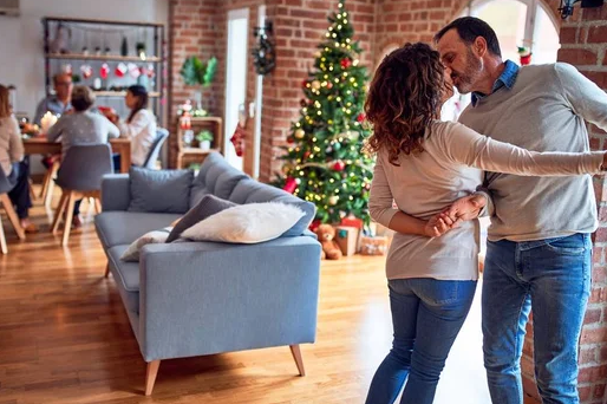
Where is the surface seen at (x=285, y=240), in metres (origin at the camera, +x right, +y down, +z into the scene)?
(-0.09, 0.18, 3.14)

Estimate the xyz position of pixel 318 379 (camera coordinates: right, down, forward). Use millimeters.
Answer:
(74, 894, 3287)

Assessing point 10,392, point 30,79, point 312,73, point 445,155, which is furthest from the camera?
point 30,79

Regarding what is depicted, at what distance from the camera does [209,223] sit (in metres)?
3.05

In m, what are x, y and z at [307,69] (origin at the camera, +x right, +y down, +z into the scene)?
(0.04, -1.21, 5.98)

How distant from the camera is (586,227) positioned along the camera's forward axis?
2098 mm

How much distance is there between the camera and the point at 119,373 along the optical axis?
321 cm

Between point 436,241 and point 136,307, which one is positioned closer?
point 436,241

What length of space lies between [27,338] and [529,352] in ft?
8.62

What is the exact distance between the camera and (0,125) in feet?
17.0

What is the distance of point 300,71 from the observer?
599cm

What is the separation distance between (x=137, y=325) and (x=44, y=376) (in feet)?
1.75

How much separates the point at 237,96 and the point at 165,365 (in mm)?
5547

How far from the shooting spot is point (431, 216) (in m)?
2.09

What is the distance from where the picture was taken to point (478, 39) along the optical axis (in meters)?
2.10

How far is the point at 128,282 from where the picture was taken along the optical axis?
10.5 ft

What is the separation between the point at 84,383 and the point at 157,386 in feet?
1.14

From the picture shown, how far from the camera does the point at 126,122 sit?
6.06m

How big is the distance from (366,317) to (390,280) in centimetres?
202

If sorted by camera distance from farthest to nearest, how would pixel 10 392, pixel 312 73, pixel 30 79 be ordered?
pixel 30 79 → pixel 312 73 → pixel 10 392

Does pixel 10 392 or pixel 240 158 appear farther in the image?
pixel 240 158

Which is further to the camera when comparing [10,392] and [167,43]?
[167,43]

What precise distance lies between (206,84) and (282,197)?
5286 millimetres
